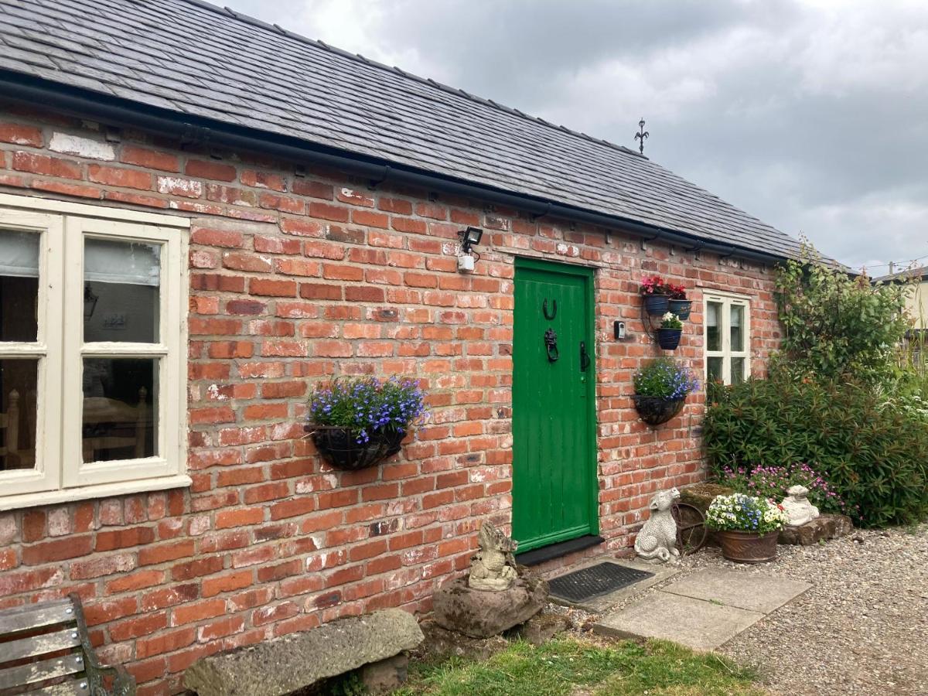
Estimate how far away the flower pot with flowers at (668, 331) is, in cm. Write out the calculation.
Opposite edges: (673, 313), (664, 350)
Real size ≈ 37.2 cm
Size in pixels = √((673 - 664)² + (350 - 313)²) = 38 px
Focal length ≈ 680 px
Depth = focal length · real size / size in pixels = 680 · 37.2 / 38 = 665.7 cm
